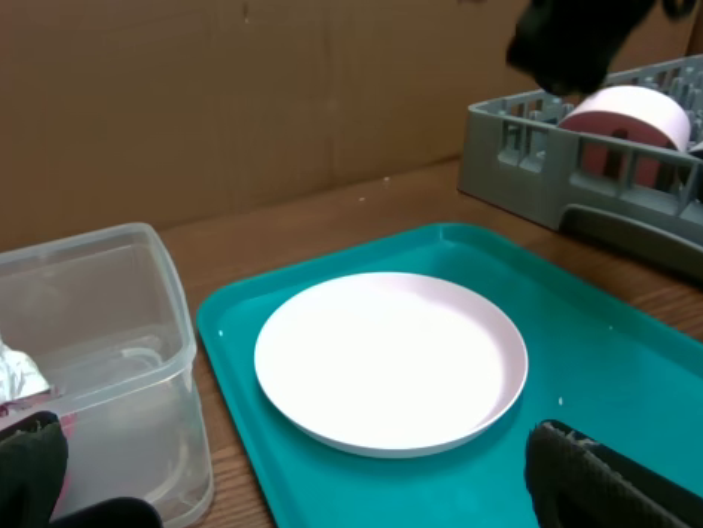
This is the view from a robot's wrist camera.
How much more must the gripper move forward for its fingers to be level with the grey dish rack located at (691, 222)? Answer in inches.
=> That'd be 11.7 in.
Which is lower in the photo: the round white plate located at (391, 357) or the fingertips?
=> The fingertips are lower in the photo.
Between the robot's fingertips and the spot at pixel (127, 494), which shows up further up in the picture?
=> The robot's fingertips are further up in the picture.
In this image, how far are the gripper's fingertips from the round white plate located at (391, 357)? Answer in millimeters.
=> Looks like 268 mm.
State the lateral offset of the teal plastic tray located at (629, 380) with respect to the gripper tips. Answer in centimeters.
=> I'd say 22.0 cm right.
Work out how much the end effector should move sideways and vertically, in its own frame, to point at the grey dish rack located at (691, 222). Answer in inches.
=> The in-plane displacement from the gripper axis to the grey dish rack located at (691, 222) amounts to 12.6 in right and 2.5 in down.
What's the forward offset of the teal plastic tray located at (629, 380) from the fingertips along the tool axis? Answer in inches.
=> Around 7.2 in forward.
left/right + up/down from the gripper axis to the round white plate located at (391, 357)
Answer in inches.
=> To line the gripper up with the round white plate located at (391, 357) in its own frame, it should move 2.7 in right and 5.5 in down.
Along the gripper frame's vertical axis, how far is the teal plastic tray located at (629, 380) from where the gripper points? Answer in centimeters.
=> The gripper's vertical error to the teal plastic tray located at (629, 380), expressed in its own frame, is 13.3 cm down.
